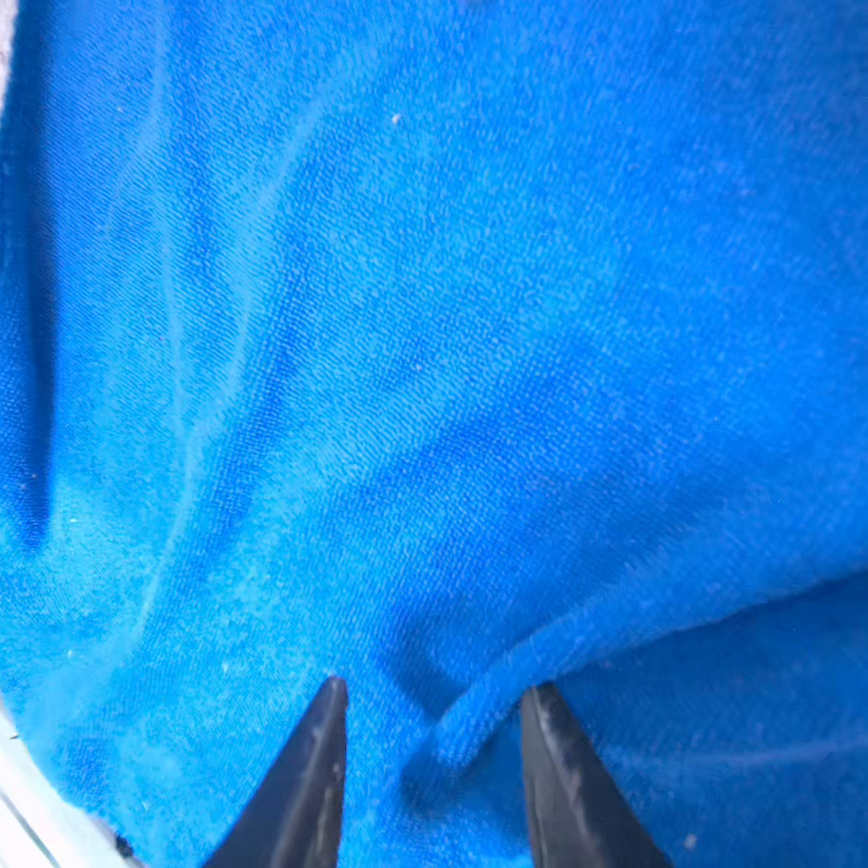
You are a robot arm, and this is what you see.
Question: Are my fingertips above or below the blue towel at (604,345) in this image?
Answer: In the image, the fingertips are below the blue towel at (604,345).

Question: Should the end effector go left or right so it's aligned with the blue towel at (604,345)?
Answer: The blue towel? right.

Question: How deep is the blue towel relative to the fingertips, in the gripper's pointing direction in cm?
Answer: 1.7 cm in the pointing direction.

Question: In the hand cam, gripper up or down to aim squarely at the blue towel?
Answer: Up in the wrist-cam view.

